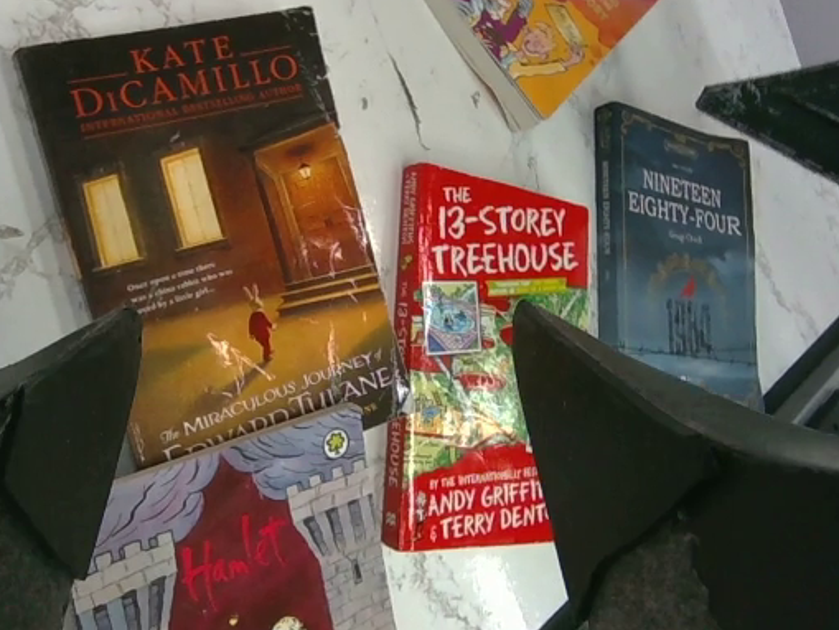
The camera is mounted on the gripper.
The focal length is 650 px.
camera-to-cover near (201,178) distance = 11.0 inches
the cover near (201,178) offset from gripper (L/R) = Left: 2.1 inches
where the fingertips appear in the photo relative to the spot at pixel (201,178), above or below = Below
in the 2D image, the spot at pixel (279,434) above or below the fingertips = Below
